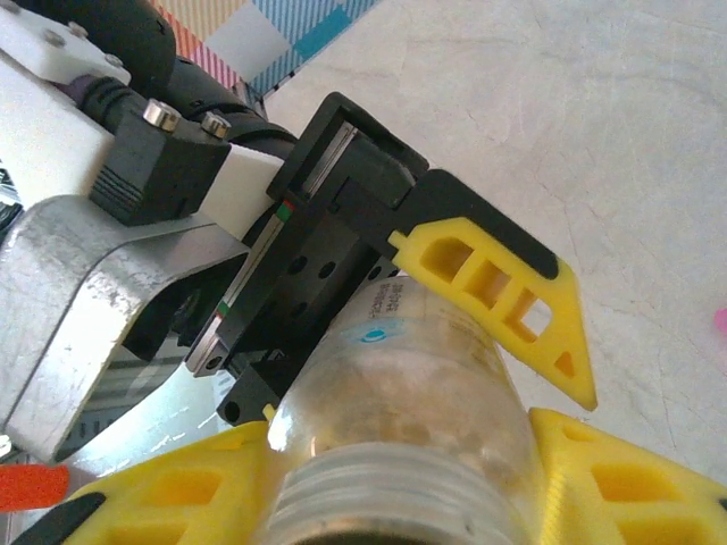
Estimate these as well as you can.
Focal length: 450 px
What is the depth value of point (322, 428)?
Approximately 2.8 in.

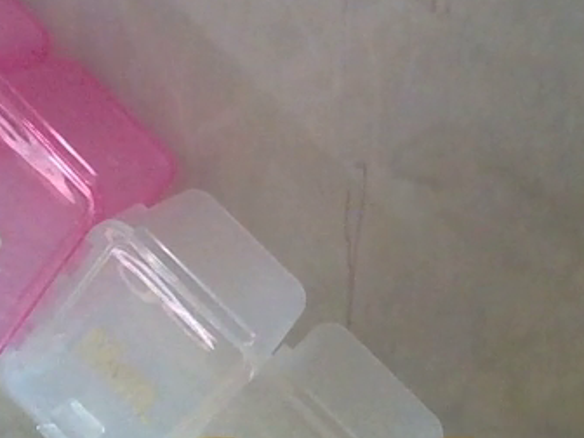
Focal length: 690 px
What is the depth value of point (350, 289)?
Approximately 4.0 in.

